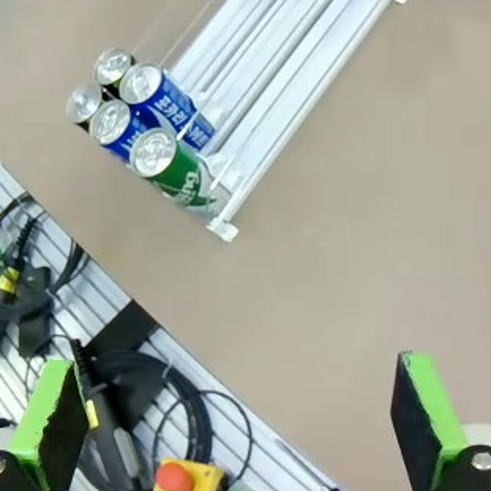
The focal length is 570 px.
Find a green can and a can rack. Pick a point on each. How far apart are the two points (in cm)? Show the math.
Green can: at (163, 158), depth ≈ 54.6 cm
Can rack: at (261, 62), depth ≈ 71.6 cm
Offset in the image plane ≈ 16.3 cm
Depth offset = 71.6 - 54.6 = 17.0 cm
Total distance = √(offset in the image plane² + depth offset²) = √(16.3² + 17.0²) = 23.6 cm
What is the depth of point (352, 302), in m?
0.570
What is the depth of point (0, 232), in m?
0.998
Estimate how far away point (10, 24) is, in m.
1.004
